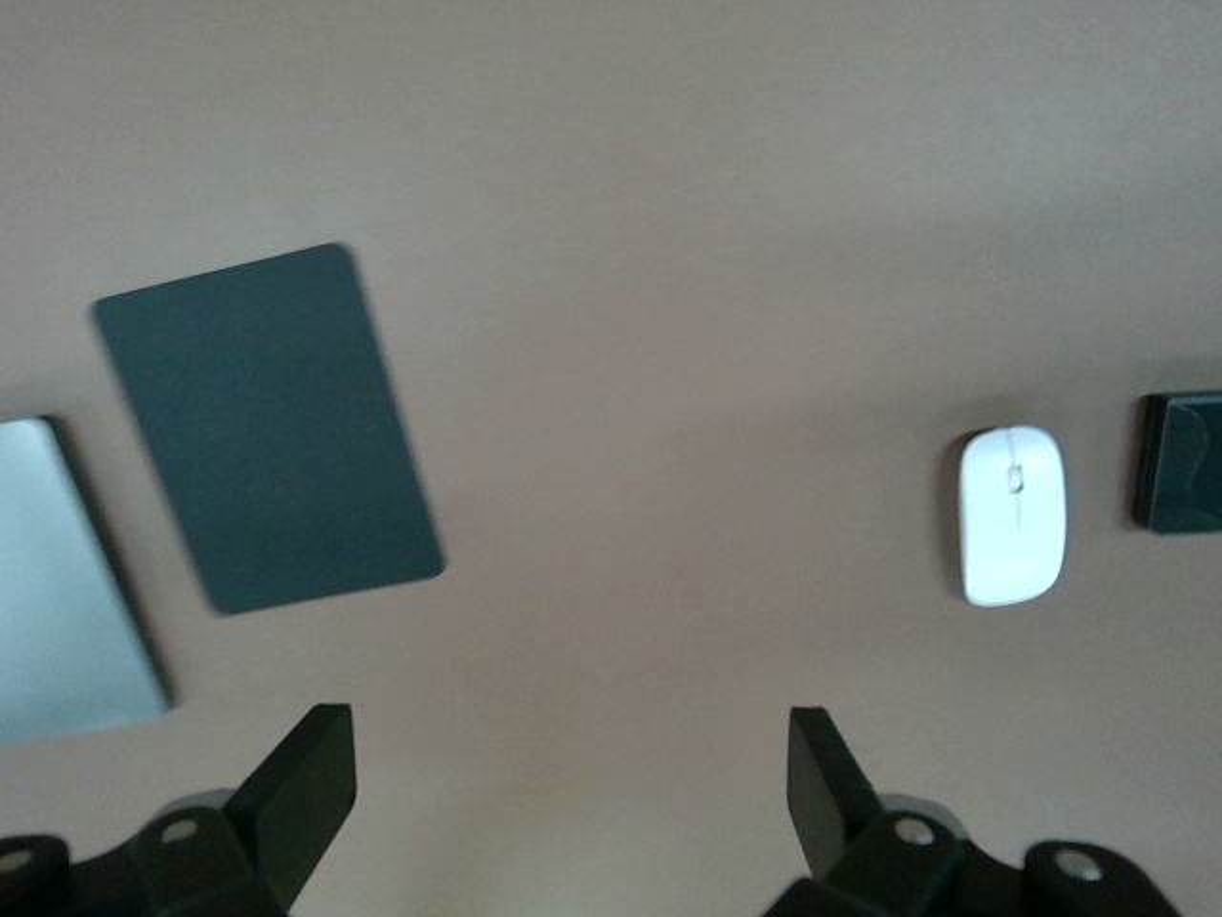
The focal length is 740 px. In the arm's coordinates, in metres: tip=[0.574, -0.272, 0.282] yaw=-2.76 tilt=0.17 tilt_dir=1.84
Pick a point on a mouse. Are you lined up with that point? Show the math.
Mouse: pixel (1012, 469)
Going straight down, the gripper lands at: (608, 449)
Error right in the picture: about 0.231 m
Error up in the picture: about -0.009 m
Picture right, in the arm's axes = (cos(yaw), sin(yaw)) = (cos(-2.76), sin(-2.76)) = (-0.928, -0.372)
Picture up, in the arm's axes = (-sin(yaw), cos(yaw)) = (0.372, -0.928)
Move = error right * picture right + error up * picture up = 0.231 * (-0.928, -0.372) + (-0.009) * (0.372, -0.928) = (-0.218, -0.078) m
Target = tip + move = (0.574, -0.272) + (-0.218, -0.078) = (0.356, -0.350) m
Length of the move = sqrt((-0.218)^2 + (-0.078)^2) = 0.232 m
Lined up (within 0.02 m)? 0.232 >= 0.02, so no
